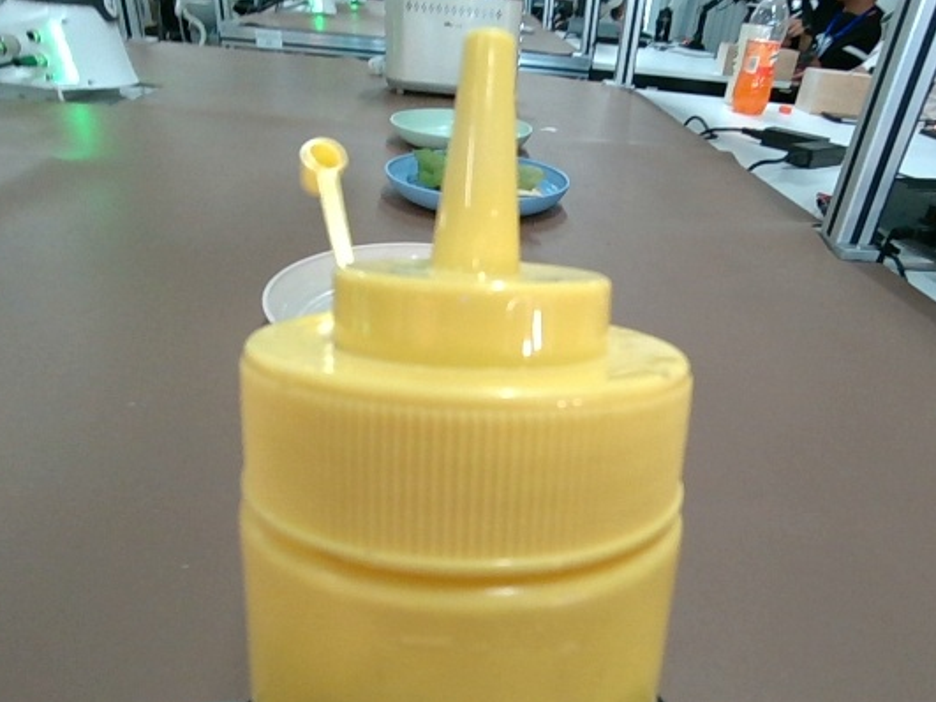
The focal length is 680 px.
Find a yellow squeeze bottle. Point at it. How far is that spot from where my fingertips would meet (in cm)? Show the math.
Where the fingertips would meet: pixel (472, 666), depth ~ 16.4 cm
Yellow squeeze bottle: pixel (464, 445), depth ~ 8.1 cm
Forward = object depth - fingertip depth = 8.1 - 16.4 = -8.3 cm
Right of the fingertips ~ 0.5 cm
Down from the fingertips ~ -5.6 cm
Distance = sqrt(forward**2 + right**2 + down**2) = sqrt((-8.3)**2 + 0.5**2 + (-5.6)**2) = 10.0 cm
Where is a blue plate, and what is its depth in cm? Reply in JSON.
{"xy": [401, 171], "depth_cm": 73.4}
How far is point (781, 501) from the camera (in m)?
0.338
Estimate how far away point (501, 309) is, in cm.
8.5
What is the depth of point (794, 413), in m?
0.413
